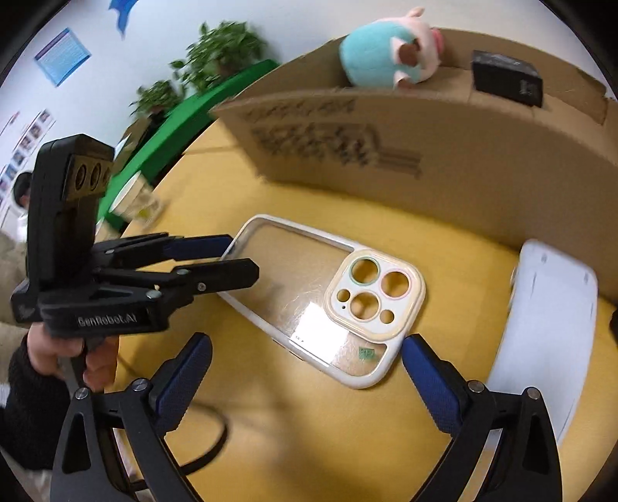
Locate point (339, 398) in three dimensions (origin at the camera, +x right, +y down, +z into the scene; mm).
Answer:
(19, 74, 115)

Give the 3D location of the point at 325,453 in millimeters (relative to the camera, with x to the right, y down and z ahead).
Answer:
(11, 106, 101)

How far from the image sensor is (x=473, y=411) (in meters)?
0.051

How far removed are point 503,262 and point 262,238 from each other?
0.584 ft

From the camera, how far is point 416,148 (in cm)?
10.4

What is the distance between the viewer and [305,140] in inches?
5.90

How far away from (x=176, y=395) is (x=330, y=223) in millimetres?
145

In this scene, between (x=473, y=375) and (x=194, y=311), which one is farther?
(x=194, y=311)

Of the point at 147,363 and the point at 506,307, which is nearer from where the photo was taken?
the point at 506,307

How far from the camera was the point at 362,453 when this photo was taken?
0.309 feet

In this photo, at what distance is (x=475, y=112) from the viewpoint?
64 mm

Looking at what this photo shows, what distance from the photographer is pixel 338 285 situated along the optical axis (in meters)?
0.137

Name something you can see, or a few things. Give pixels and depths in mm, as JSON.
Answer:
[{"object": "paper cup", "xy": [137, 201], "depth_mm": 272}, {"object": "box wall", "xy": [444, 162], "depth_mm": 99}]

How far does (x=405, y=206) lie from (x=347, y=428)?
5.68 inches

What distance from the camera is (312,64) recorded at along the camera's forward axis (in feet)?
0.618

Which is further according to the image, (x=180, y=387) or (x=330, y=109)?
(x=330, y=109)

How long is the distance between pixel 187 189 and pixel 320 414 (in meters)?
0.328

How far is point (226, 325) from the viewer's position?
0.551 feet
